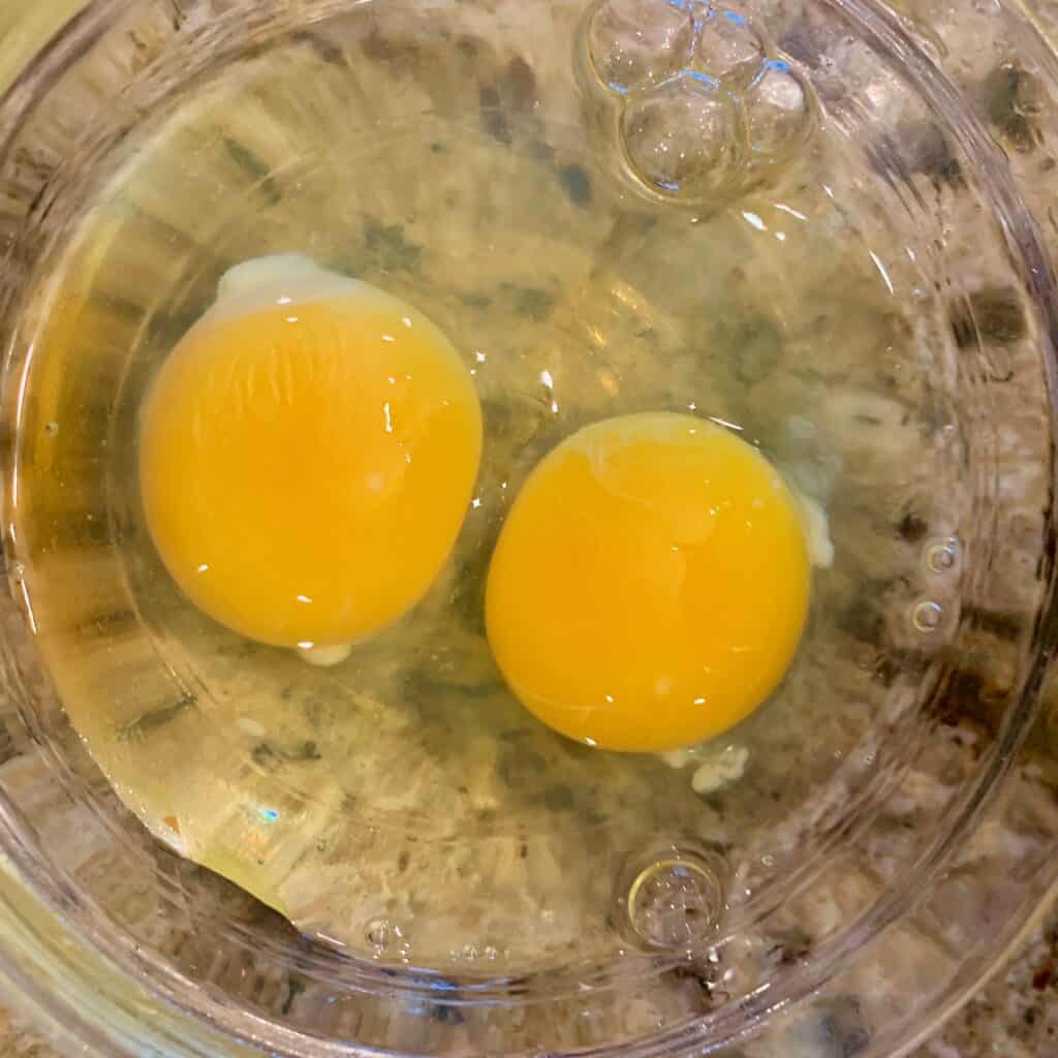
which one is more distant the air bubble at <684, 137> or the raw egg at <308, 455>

The air bubble

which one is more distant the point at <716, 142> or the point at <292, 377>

The point at <716, 142>

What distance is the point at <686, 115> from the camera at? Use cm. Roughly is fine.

19 centimetres

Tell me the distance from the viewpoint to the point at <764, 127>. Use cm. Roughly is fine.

19 centimetres

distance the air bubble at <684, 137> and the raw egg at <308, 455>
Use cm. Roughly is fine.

6 centimetres

